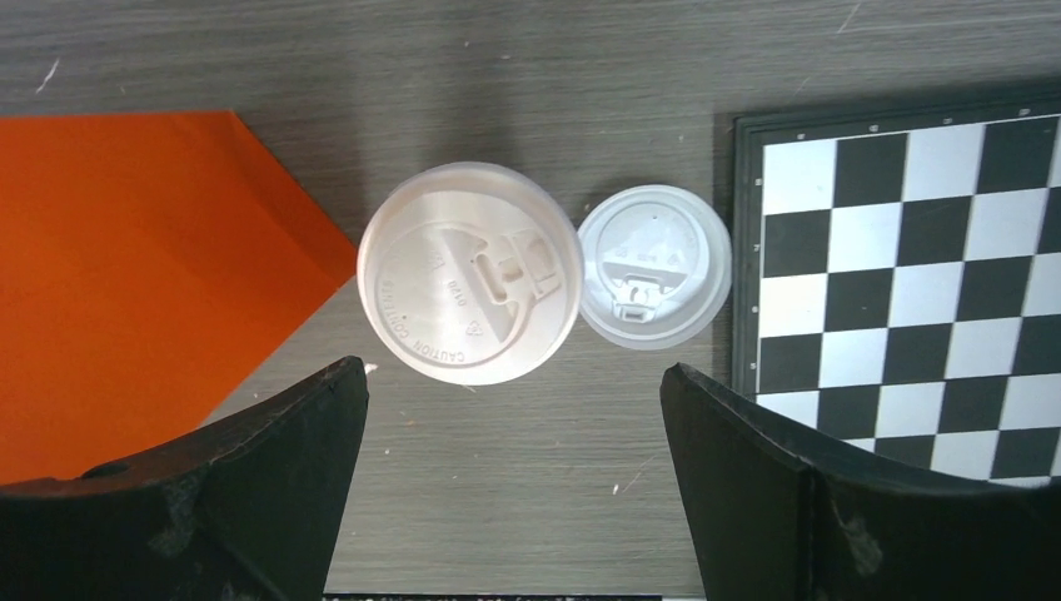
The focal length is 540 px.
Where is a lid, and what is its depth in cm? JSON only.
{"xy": [653, 237], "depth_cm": 30.6}
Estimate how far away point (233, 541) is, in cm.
8.1
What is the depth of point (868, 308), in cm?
30.0
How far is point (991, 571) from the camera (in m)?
0.05
